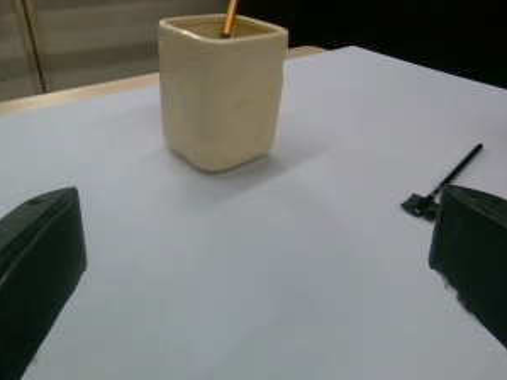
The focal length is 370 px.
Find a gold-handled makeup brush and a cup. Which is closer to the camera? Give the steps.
Gold-handled makeup brush: pixel (231, 9), depth: about 31.2 cm
Cup: pixel (221, 73), depth: about 25.2 cm
Compare the depths: 25.2 < 31.2
Answer: cup
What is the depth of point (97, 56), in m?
1.486
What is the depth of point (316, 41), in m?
1.425
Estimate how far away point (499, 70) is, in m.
0.935
